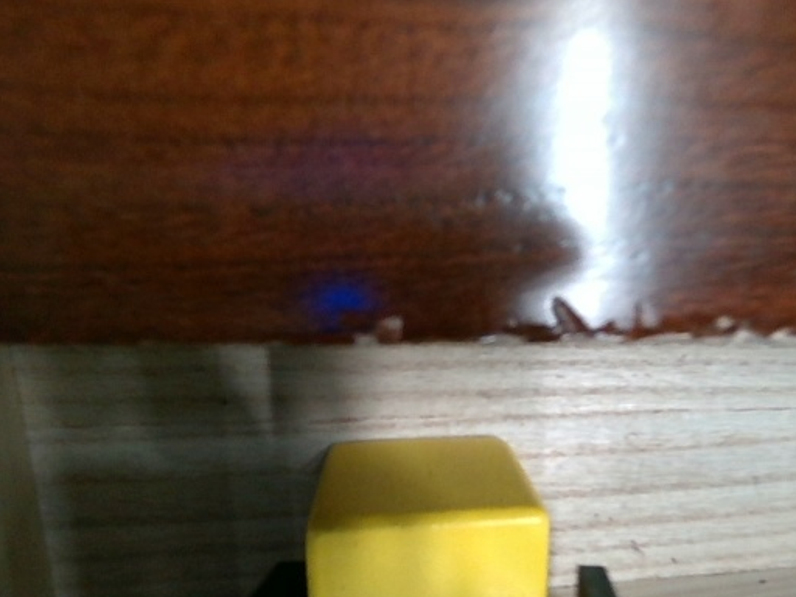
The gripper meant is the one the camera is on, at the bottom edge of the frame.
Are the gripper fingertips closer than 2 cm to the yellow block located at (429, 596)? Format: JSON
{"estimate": false}
